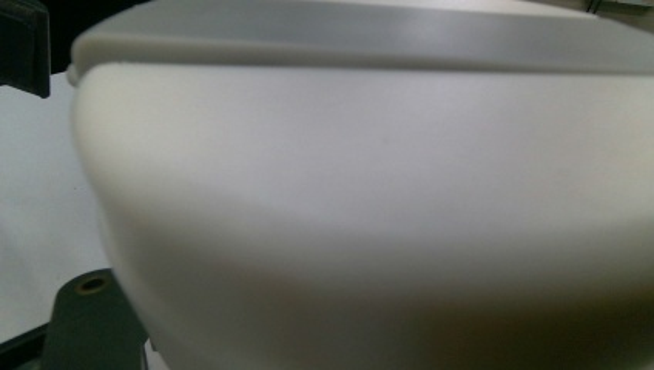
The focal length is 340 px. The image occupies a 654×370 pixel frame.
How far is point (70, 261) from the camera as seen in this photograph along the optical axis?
16.1 cm

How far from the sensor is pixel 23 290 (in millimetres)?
148

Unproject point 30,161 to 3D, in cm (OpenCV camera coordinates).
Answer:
(-19.8, -1.6, 22.3)

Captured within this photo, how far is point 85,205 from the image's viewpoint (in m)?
0.19

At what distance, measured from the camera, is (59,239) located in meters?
0.17

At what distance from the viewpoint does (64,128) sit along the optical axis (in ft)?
0.84

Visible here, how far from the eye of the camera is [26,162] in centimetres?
22.0

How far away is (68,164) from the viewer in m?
0.22

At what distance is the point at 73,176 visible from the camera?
21.0cm

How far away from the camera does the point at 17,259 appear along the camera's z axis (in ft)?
0.53

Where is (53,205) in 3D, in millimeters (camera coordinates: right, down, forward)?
(-156, 12, 190)
